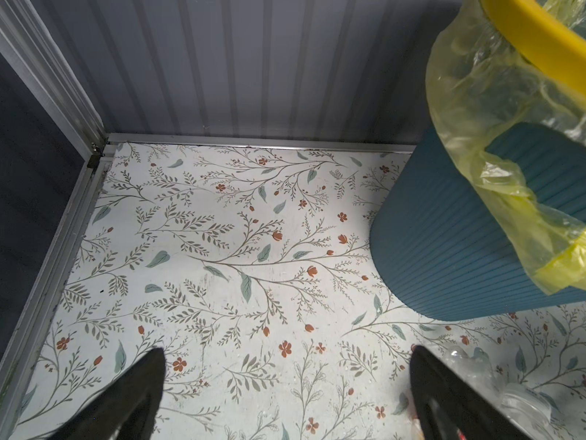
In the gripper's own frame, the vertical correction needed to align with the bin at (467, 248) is 0.031 m down.
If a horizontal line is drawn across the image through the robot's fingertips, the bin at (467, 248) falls above it.
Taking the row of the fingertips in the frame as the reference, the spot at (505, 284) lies above it.
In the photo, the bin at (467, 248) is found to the right of the gripper.
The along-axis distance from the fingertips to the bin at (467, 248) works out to 0.121 m.
